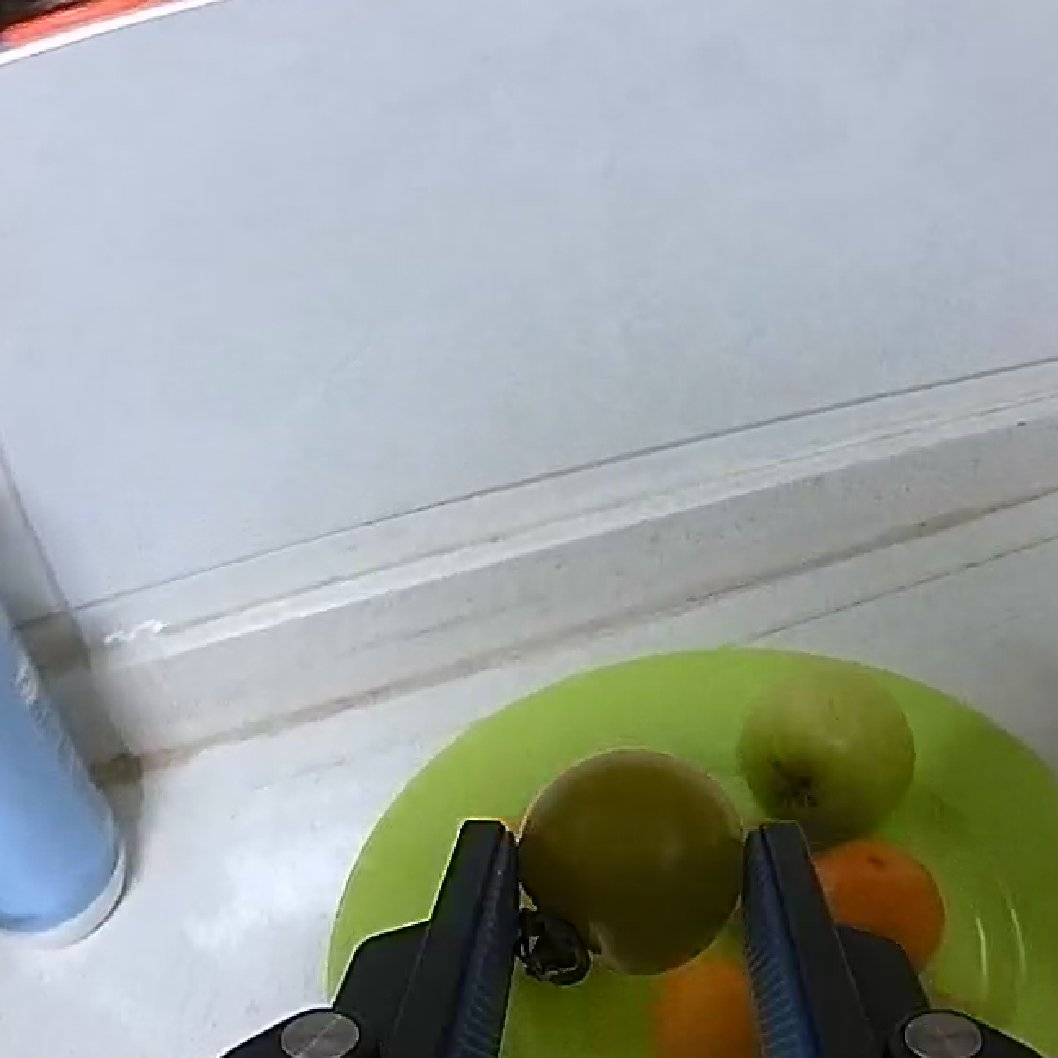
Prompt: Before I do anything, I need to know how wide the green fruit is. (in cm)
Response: 2.7 cm

